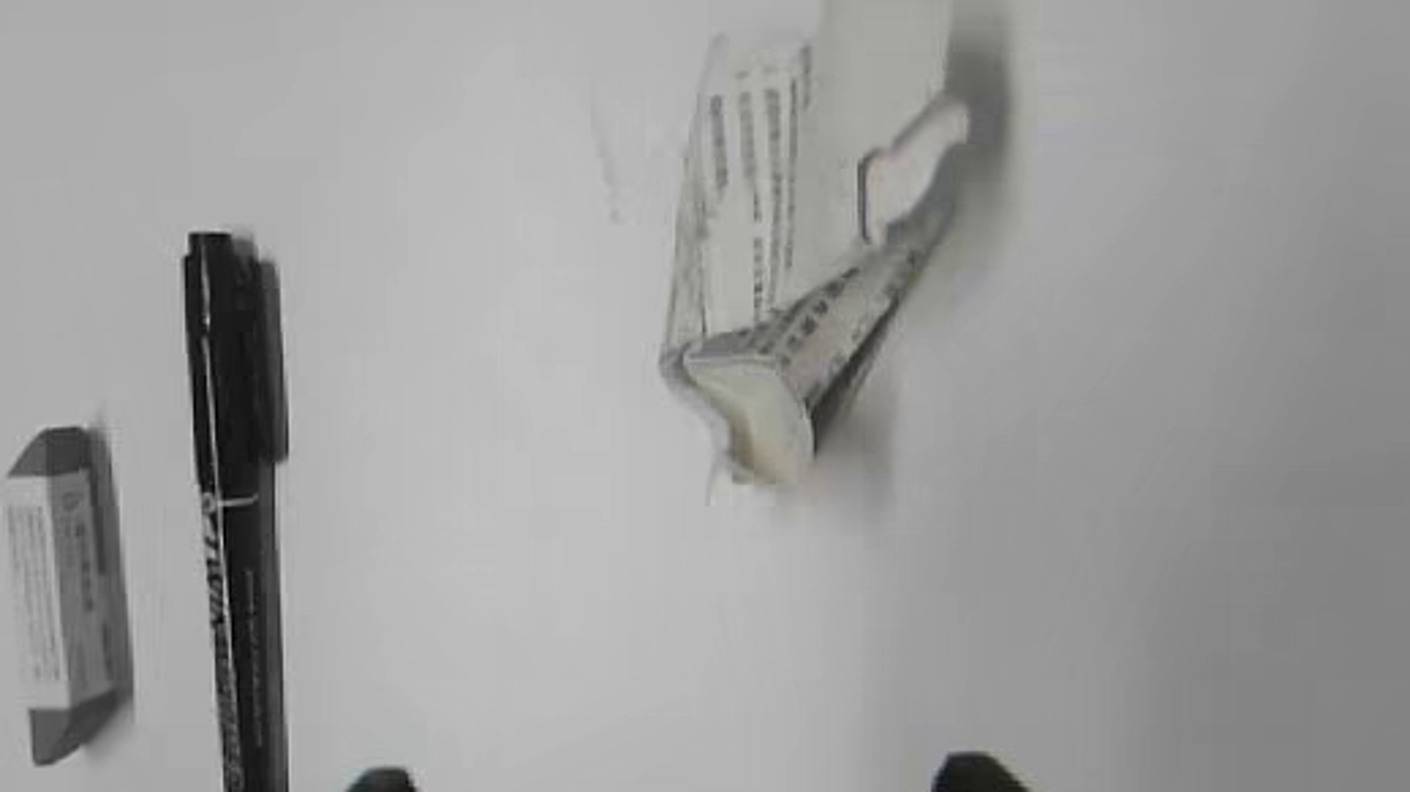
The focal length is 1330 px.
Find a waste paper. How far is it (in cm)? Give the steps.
Position in the image: (812, 257)
Endpoints: (679, 205), (936, 248)
Span in the image = sqrt((936 - 679)^2 + (248 - 205)^2) = 261 px
True span ≈ 4.6 cm
Distance from the camera = focal length * true span / span in the image = 1330 * 4.6 / 261 = 23.4 cm
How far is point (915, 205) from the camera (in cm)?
22.9
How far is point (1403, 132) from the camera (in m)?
0.22
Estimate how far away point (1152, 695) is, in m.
0.24
